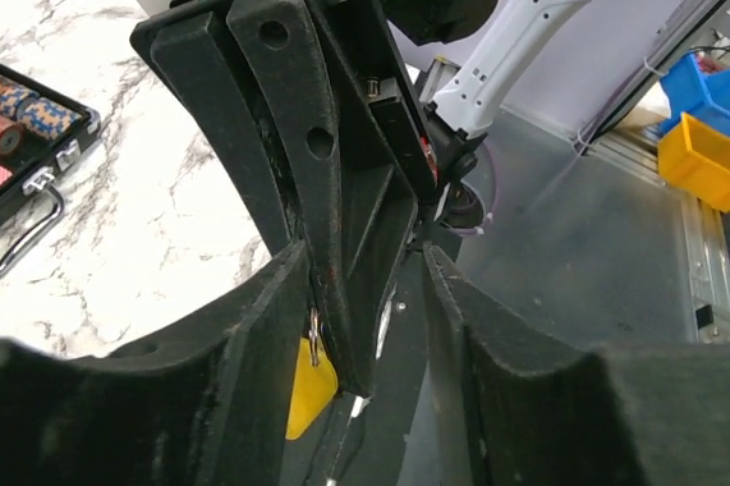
(1) what depth is the yellow tag at column 315, row 383 at
Report lengths in inches. Roughly is fine. Say it as you would aloud.
Solution: six inches
